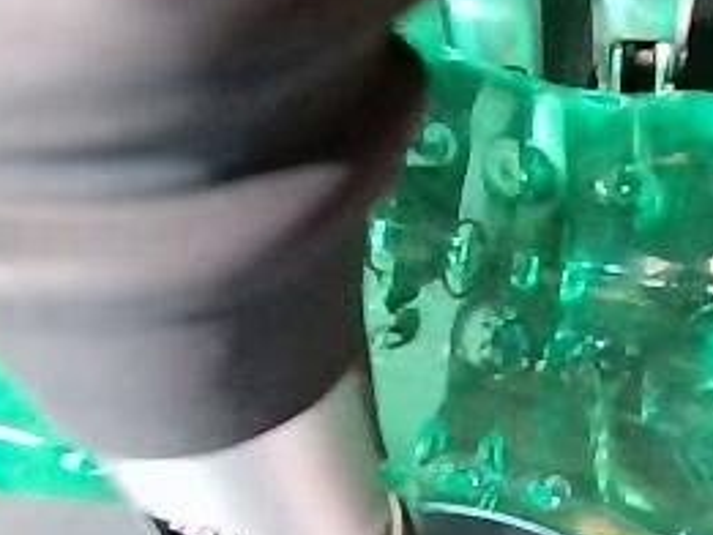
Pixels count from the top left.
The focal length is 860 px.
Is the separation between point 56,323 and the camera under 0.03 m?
no
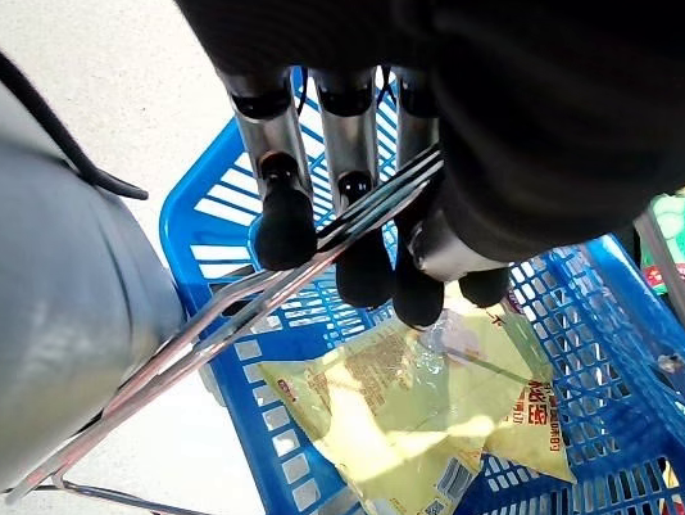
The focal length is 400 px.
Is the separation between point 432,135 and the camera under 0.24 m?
yes
